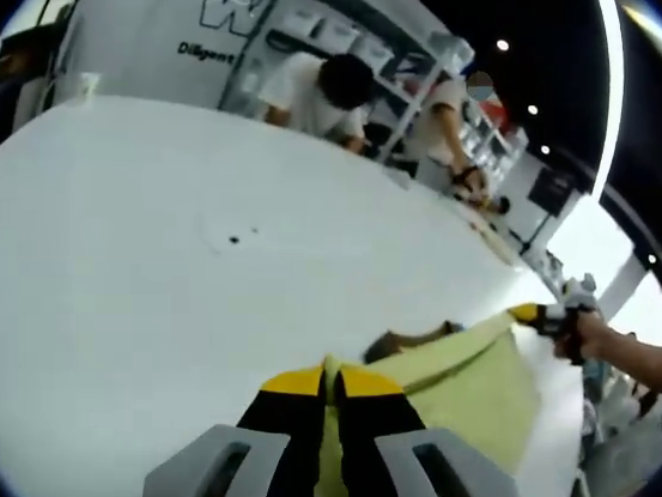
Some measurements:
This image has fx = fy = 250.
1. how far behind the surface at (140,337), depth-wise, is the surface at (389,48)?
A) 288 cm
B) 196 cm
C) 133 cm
B)
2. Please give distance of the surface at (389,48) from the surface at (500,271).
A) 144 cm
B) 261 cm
B)
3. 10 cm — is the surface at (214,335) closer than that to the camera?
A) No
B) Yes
A)
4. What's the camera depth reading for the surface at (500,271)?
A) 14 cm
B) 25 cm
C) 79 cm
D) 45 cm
C)
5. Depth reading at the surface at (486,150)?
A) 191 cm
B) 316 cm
B)
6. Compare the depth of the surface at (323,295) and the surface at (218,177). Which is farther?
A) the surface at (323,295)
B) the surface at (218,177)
B)
